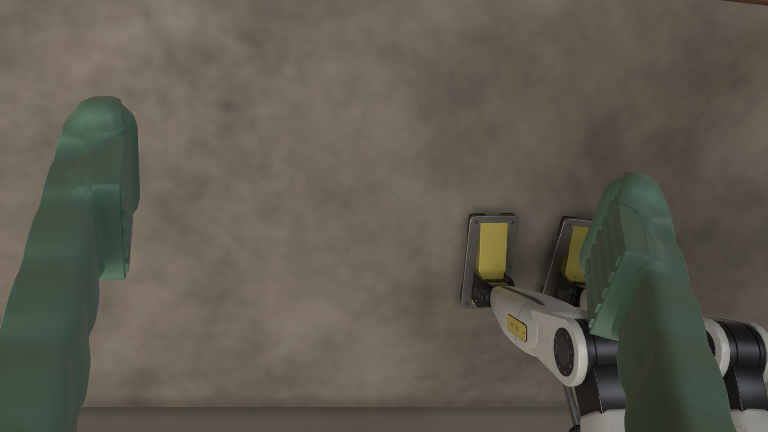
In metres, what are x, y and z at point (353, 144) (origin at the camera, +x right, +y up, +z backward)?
(-0.060, 0.141, -1.245)

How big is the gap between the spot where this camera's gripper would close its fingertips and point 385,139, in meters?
1.083

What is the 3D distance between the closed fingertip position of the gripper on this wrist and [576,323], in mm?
754

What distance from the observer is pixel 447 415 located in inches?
59.29

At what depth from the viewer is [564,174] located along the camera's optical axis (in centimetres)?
133.1

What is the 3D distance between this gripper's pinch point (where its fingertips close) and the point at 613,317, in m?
0.071

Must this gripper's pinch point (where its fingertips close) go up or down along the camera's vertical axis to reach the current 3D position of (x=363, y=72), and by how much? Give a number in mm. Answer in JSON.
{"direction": "up", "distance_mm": 263}

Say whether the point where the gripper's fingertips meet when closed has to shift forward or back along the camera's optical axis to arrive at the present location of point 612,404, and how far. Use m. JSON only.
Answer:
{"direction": "forward", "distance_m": 0.648}

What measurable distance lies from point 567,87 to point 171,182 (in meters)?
0.803

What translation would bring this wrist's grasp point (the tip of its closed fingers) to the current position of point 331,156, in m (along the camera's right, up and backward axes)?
(-0.101, 0.109, -1.073)

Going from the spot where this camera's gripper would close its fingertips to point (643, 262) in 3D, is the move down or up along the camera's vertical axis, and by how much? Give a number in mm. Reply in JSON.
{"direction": "down", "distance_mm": 19}

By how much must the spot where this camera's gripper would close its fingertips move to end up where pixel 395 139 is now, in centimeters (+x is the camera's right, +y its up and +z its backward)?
(2.6, 14.4, -107.6)

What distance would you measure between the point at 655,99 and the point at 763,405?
2.161 feet

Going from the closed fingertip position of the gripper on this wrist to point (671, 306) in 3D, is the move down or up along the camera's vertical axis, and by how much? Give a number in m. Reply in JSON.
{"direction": "down", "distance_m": 0.027}

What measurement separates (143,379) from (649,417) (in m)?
1.443

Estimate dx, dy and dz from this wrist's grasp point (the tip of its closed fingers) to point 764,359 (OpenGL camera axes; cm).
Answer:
(53.5, -20.9, -70.6)

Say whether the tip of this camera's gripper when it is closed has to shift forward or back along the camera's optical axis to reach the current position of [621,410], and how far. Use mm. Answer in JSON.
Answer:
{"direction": "forward", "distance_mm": 643}

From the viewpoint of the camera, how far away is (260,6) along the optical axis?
112.3cm

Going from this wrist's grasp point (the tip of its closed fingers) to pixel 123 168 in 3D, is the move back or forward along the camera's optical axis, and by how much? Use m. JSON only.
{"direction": "back", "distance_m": 0.036}

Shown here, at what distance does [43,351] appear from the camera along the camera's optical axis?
9.3 centimetres
